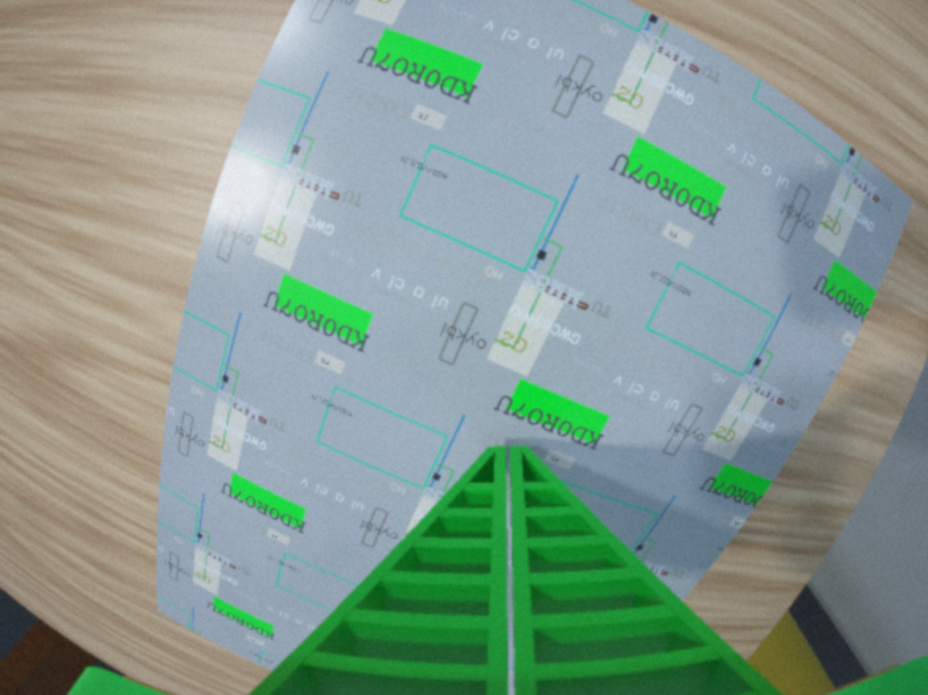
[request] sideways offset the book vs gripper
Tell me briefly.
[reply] Measured left/right from the fingertips, the book sits 3 millimetres to the left.
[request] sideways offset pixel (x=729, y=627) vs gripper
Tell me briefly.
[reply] Measured left/right from the fingertips, pixel (x=729, y=627) sits 91 millimetres to the right.
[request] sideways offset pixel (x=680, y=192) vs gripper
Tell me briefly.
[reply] Measured left/right from the fingertips, pixel (x=680, y=192) sits 39 millimetres to the right.
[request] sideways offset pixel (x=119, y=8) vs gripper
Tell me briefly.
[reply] Measured left/right from the fingertips, pixel (x=119, y=8) sits 128 millimetres to the left.
